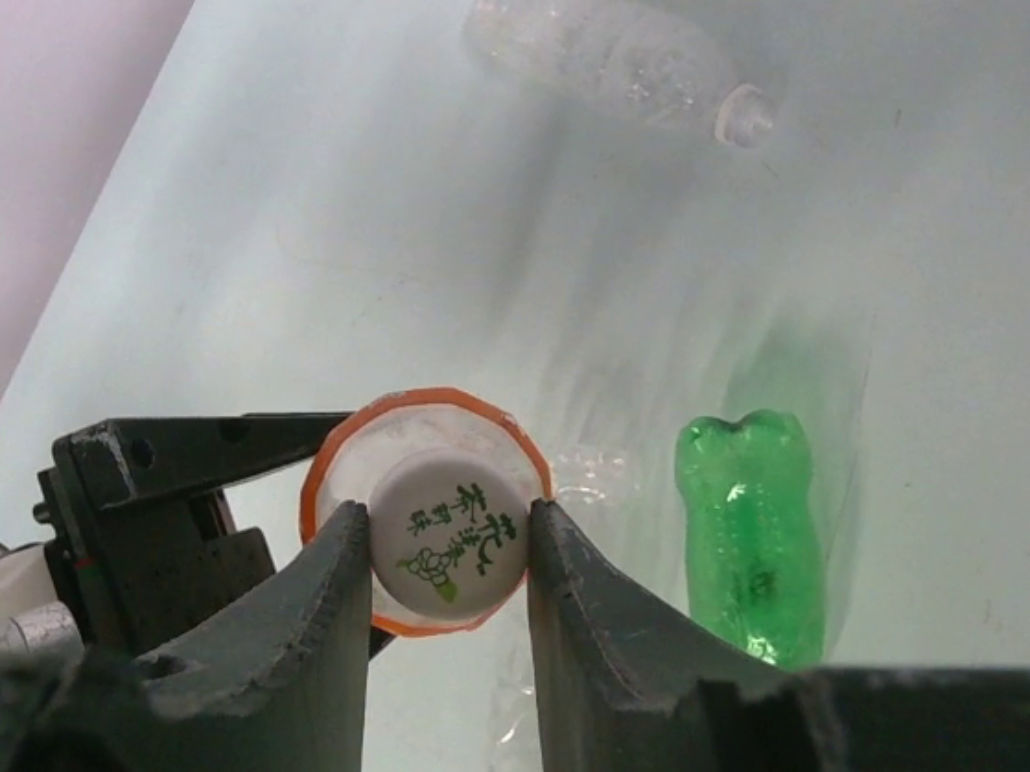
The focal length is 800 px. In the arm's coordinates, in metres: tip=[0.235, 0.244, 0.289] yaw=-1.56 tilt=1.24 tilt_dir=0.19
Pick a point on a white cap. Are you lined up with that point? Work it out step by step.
White cap: at (450, 509)
Where the gripper would land if lowered vertically: (450, 522)
Error right in the picture ≈ 0.006 m
Error up in the picture ≈ 0.000 m
Picture right, in the arm's axes = (cos(yaw), sin(yaw)) = (cos(-1.56), sin(-1.56)) = (0.011, -1.000)
Picture up, in the arm's axes = (-sin(yaw), cos(yaw)) = (1.000, 0.011)
Move = error right × picture right + error up × picture up = 0.006 × (0.011, -1.000) + 0.000 × (1.000, 0.011) = (0.000, -0.006) m
Target = tip + move = (0.235, 0.244) + (0.000, -0.006) = (0.235, 0.238) m
Length of the move = √(0.000² + (-0.006)²) = 0.006 m
Lined up (within 0.02 m)? 0.006 < 0.02, so yes
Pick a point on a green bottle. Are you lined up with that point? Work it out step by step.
Green bottle: at (743, 461)
Where the gripper would land if lowered vertically: (450, 522)
Error right in the picture ≈ 0.025 m
Error up in the picture ≈ 0.064 m
Picture right, in the arm's axes = (cos(yaw), sin(yaw)) = (cos(-1.56), sin(-1.56)) = (0.011, -1.000)
Picture up, in the arm's axes = (-sin(yaw), cos(yaw)) = (1.000, 0.011)
Move = error right × picture right + error up × picture up = 0.025 × (0.011, -1.000) + 0.064 × (1.000, 0.011) = (0.064, -0.024) m
Target = tip + move = (0.235, 0.244) + (0.064, -0.024) = (0.299, 0.220) m
Length of the move = √(0.064² + (-0.024)²) = 0.068 m
Lined up (within 0.02 m)? 0.068 ≥ 0.02, so no
